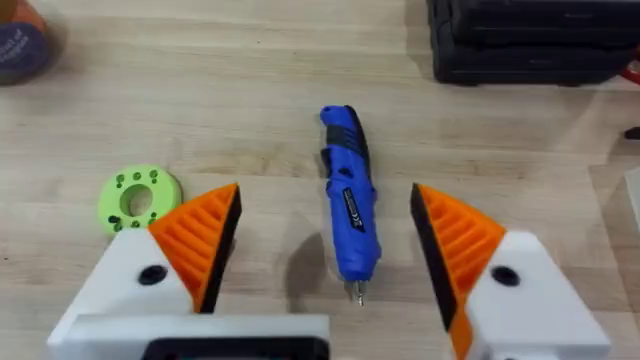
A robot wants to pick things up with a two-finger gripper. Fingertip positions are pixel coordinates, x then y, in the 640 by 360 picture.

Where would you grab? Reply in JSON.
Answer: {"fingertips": [[317, 194], [382, 186]]}

